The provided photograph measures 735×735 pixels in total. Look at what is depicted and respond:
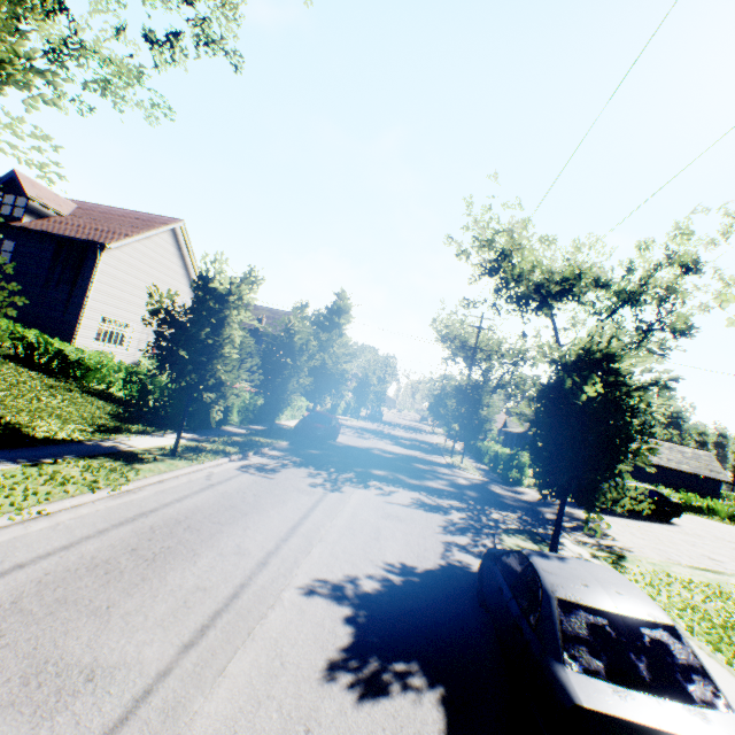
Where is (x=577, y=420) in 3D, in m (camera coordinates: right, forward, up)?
(4.91, 8.61, -1.25)

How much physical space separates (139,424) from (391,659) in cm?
1326

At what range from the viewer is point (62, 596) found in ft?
14.9

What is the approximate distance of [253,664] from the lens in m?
4.21

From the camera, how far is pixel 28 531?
577cm

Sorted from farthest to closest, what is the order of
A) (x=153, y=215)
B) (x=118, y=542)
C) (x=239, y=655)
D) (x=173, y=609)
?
(x=153, y=215) > (x=118, y=542) > (x=173, y=609) > (x=239, y=655)

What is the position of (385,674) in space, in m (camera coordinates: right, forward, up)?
(0.22, 4.55, -3.80)

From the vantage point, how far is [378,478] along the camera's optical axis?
51.3 ft

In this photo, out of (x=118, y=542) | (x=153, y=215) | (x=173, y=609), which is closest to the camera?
(x=173, y=609)

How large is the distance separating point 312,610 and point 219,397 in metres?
7.49

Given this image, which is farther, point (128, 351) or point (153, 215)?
point (153, 215)

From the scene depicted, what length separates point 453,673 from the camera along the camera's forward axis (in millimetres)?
4867

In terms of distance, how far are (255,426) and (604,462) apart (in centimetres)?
1743

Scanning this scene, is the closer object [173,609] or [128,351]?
[173,609]

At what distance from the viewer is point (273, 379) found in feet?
60.0

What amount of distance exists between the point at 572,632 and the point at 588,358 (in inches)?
277

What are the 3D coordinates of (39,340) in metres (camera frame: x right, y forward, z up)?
(-15.74, 17.64, 1.30)

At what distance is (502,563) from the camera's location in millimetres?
6121

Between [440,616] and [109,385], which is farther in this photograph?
[109,385]

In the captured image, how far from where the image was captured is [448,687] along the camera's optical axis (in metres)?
4.60

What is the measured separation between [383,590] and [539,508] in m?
13.9

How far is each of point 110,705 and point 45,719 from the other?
0.47 m

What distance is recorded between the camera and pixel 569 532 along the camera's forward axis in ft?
46.6
